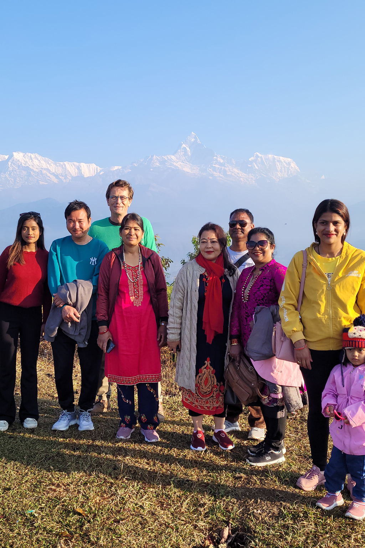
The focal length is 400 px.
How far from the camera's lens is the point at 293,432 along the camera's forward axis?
4.44 metres

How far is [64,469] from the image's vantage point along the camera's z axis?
3.59 meters

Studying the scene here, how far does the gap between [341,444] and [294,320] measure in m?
0.93

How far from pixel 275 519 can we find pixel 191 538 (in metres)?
0.63

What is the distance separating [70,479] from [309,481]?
1.99 m

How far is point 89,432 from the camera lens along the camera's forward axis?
429cm

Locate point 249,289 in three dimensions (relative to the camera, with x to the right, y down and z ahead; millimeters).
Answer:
(608, 137, 3656)

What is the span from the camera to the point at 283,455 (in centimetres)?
382

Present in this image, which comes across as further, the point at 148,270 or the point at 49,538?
the point at 148,270

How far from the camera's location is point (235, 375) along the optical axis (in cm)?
367

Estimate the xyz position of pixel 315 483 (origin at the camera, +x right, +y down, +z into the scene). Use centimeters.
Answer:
(109, 171, 329)

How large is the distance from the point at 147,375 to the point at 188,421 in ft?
3.49

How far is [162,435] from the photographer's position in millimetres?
4254

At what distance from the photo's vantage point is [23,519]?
9.65ft

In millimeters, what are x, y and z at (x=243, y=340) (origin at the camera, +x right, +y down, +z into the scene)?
(568, 611, 3732)

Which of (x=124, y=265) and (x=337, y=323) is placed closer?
(x=337, y=323)

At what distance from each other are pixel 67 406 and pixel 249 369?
2114mm

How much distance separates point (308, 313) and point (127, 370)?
186cm

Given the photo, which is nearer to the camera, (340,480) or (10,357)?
(340,480)

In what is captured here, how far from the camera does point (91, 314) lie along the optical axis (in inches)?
165

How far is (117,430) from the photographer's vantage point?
14.4 feet
